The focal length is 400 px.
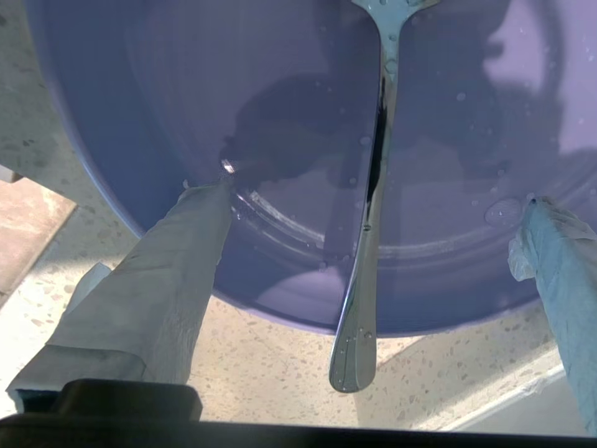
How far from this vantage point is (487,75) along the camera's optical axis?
0.129 meters

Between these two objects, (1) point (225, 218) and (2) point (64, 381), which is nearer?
(2) point (64, 381)

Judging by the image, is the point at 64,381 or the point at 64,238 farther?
the point at 64,238

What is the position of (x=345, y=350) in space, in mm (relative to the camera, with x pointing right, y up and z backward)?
(19, -50, -157)

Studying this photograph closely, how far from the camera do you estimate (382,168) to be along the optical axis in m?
0.129

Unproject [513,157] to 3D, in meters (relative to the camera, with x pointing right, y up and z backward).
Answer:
(0.081, 0.025, -0.143)

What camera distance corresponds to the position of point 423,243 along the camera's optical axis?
16.0 cm

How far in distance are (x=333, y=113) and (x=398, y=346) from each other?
139 mm

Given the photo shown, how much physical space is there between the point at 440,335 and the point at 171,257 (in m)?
0.159

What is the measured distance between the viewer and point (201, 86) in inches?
5.01

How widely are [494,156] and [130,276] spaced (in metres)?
0.126

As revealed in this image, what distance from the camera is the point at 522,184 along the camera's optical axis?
5.80 inches

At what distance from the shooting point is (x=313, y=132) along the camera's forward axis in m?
0.138

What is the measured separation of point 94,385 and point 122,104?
80 mm

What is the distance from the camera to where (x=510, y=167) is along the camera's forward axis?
0.474 ft

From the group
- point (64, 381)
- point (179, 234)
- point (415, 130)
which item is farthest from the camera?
point (415, 130)

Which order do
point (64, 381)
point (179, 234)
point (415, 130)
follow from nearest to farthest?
point (64, 381), point (179, 234), point (415, 130)

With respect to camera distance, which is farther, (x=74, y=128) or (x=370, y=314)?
(x=370, y=314)

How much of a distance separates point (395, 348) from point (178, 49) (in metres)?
0.177

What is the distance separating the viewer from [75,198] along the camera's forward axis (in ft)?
0.510

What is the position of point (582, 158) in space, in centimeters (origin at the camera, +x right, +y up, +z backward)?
(10.7, 2.5, -13.9)

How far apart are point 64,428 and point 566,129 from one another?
16.3cm

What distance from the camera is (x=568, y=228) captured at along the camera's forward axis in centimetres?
10.5
